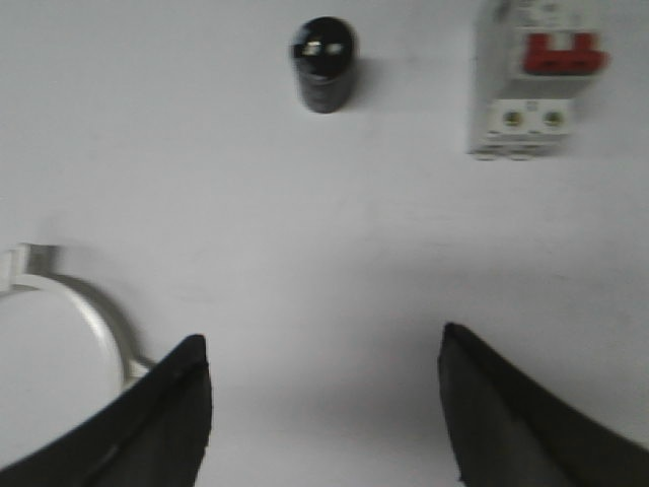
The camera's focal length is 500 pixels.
how far away is the spot at pixel (250, 187) from the camera in this shot
[centimeters]
Answer: ~27.4 cm.
what is distance of the spot at pixel (119, 418) to the camera
[centimeters]
Answer: ~7.9 cm.
Compute the depth of the spot at pixel (129, 137) in camera coordinates. [centimeters]
Answer: ~28.3 cm.
From the camera, how far is the spot at pixel (48, 415)? [centimeters]
Answer: ~26.9 cm.
The spot at pixel (314, 460) to the spot at pixel (129, 137), how far? [centimeters]
Answer: ~20.1 cm.
Give me the depth of the spot at pixel (314, 460). [centimeters]
Answer: ~25.7 cm.
So how far away from us is the spot at pixel (457, 113) in this picture? [centimeters]
Answer: ~27.3 cm.
Compute the norm of the vector from the spot at pixel (119, 418) to the spot at pixel (48, 415). [centimeters]
Answer: ~23.2 cm.
